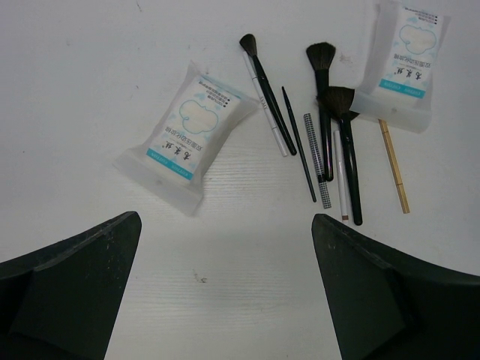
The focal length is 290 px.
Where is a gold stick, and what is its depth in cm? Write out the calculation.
Position in the image: (394, 166)
Endpoints: (382, 120), (407, 213)
Size in pixels = sqrt((407 - 382)^2 + (213 - 120)^2) = 96 px
True size ≈ 12.8 cm
Depth = focal length * true size / size in pixels = 290 * 12.8 / 96 = 38.7 cm
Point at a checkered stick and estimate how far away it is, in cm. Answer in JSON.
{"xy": [316, 160], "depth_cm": 38.5}
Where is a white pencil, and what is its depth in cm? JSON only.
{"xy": [341, 181], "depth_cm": 38.6}
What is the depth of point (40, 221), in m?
0.370
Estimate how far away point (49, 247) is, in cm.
9.5
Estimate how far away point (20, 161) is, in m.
0.375
